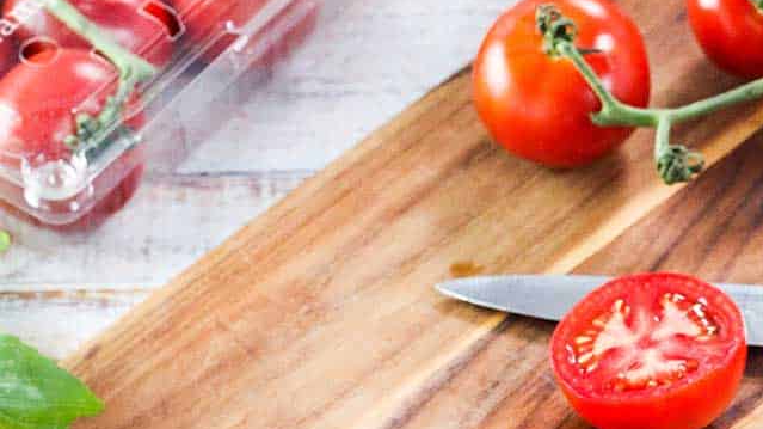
The red cherry tomato near column 650, row 355 — depth? (in inches) No need to be exact. Don't use digits.
twenty-nine inches
